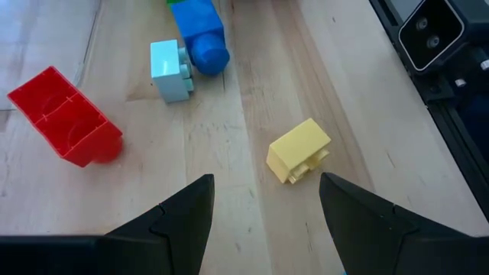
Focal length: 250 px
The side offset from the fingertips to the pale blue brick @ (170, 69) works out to 62 millimeters left.
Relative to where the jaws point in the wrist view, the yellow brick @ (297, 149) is 2 millimeters up.
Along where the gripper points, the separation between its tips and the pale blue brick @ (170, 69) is 75 millimeters.
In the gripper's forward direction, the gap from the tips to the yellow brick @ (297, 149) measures 35 millimeters.
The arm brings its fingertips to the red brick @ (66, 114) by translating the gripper 120 millimeters left, 19 millimeters up and 49 millimeters forward.
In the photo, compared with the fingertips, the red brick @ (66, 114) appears higher.
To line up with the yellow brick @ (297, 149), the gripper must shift right.
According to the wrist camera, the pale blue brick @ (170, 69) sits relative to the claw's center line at 44 millimeters up.
